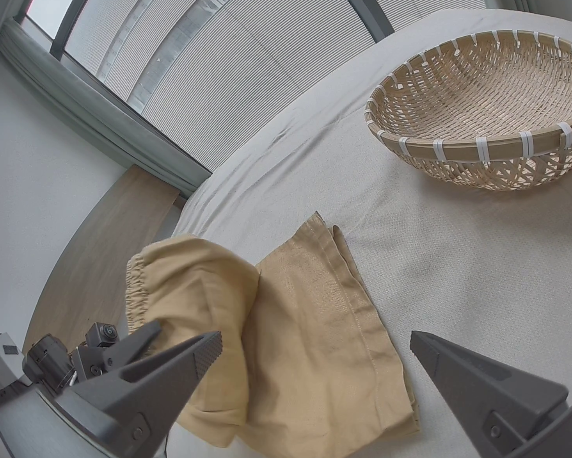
(1) Distance, pixel x=382, y=375 to pixel x=284, y=344 in m? Roughly is fine. Answer in JSON.
Solution: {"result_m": 0.12}
(2) Determine whether pixel x=479, y=303 or pixel x=332, y=156 is closer to the camera. Answer in JSON.
Solution: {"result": "pixel x=479, y=303"}
(3) which one is more distant pixel x=284, y=344 or pixel x=418, y=164
Answer in JSON.
Solution: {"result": "pixel x=284, y=344"}
(4) Tell me how far into the scene pixel x=385, y=263 sits, measured from the camera. Report lengths in m. Roughly is fine. Answer in JSON.
Solution: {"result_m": 0.18}
(5) closest to cam between pixel x=382, y=375 and pixel x=370, y=57? Answer in JSON.
Solution: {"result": "pixel x=382, y=375"}
(6) If you measured straight from pixel x=479, y=303 to pixel x=418, y=164 with a ruler, what would you get in m? Roughly is fine. Answer in JSON.
Solution: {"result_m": 0.12}
